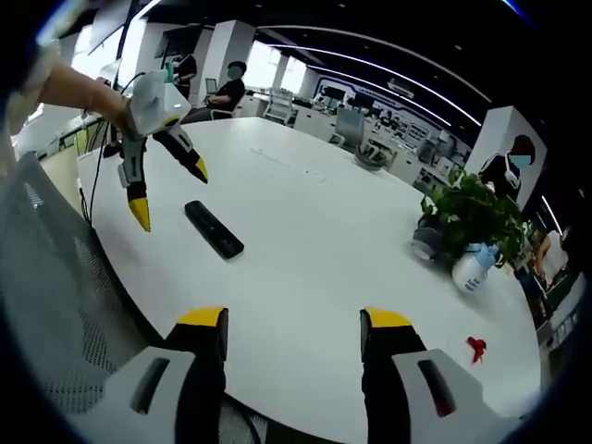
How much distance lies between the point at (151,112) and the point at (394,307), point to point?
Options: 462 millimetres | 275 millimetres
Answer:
462 millimetres
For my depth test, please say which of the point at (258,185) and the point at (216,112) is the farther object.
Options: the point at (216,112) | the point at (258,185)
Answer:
the point at (216,112)
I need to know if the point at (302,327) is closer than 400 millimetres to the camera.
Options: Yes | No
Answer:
Yes
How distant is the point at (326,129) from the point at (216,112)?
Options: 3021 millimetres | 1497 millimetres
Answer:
1497 millimetres
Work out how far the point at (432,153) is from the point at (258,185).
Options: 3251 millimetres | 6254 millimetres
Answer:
3251 millimetres
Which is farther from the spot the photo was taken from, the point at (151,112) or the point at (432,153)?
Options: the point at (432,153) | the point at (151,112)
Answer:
the point at (432,153)
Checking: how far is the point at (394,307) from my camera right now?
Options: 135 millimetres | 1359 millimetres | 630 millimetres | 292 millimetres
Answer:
292 millimetres
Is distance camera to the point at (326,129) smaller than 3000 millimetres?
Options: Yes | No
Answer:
Yes
